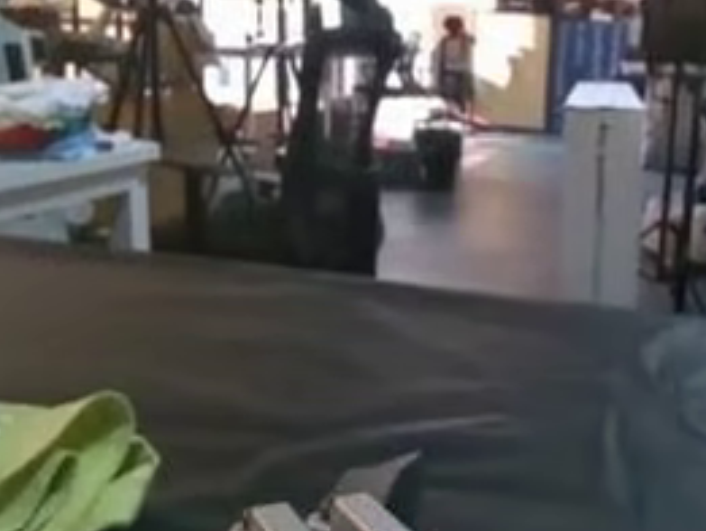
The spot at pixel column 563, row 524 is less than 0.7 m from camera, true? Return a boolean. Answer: True
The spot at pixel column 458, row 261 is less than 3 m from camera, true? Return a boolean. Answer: False
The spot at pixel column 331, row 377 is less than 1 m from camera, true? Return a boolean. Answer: True
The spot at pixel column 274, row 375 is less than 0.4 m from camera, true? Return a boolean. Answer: False
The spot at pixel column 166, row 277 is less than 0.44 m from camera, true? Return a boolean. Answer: False
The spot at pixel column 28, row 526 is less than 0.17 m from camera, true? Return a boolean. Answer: False
